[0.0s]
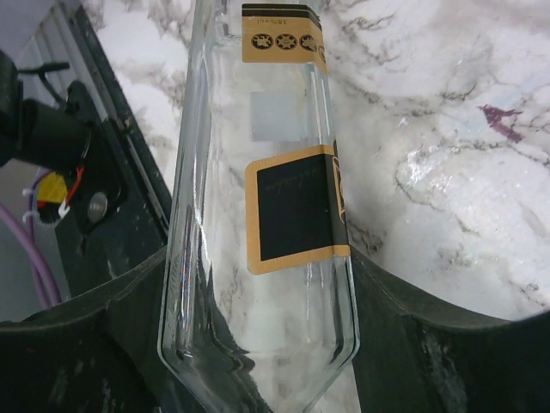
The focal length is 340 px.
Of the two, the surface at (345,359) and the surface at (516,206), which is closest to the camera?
The surface at (345,359).
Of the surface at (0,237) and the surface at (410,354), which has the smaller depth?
The surface at (410,354).
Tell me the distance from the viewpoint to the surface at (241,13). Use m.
0.151 metres.
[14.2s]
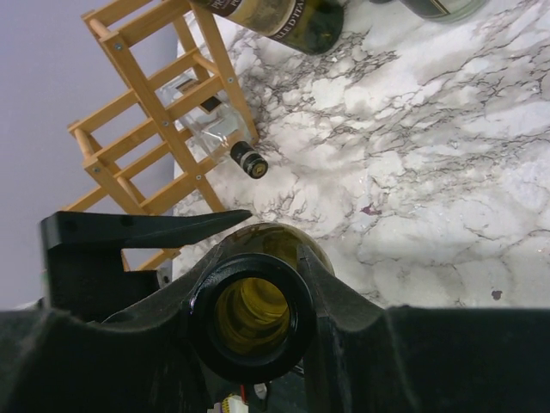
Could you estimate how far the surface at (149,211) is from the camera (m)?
0.510 metres.
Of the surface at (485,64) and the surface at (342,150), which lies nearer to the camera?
The surface at (485,64).
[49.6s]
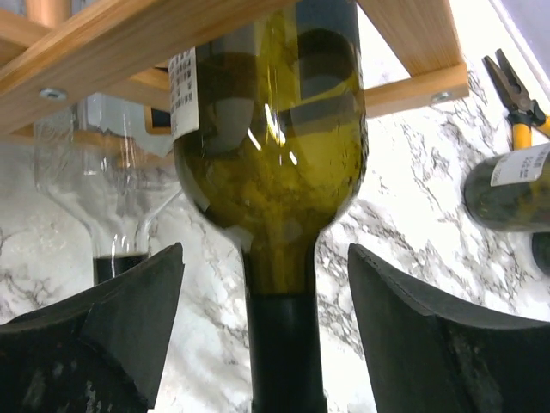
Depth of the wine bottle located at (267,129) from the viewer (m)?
0.105 metres.
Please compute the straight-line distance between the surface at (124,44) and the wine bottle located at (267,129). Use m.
0.044 metres.
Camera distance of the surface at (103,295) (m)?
0.091 metres.
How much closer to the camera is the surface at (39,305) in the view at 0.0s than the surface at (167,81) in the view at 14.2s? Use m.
0.160 metres.
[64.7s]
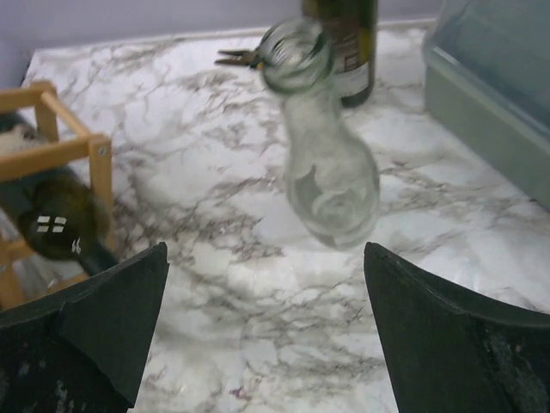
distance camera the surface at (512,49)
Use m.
0.262 metres.
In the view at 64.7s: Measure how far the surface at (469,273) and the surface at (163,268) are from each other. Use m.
0.341 metres.
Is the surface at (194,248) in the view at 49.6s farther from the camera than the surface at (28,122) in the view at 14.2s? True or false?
False.
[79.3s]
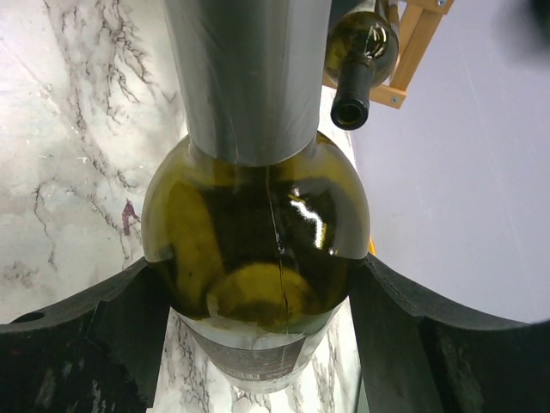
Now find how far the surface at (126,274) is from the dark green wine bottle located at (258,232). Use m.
0.054 metres.
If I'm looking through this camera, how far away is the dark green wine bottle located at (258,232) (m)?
0.082 metres.
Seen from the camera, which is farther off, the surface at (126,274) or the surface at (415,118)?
The surface at (415,118).
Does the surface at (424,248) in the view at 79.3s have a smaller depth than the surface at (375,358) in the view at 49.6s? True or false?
False.
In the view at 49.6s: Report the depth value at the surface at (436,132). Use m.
0.325 metres.
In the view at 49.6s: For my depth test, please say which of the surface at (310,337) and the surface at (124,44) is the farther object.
The surface at (310,337).
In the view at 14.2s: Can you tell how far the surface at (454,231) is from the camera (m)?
0.320 metres.
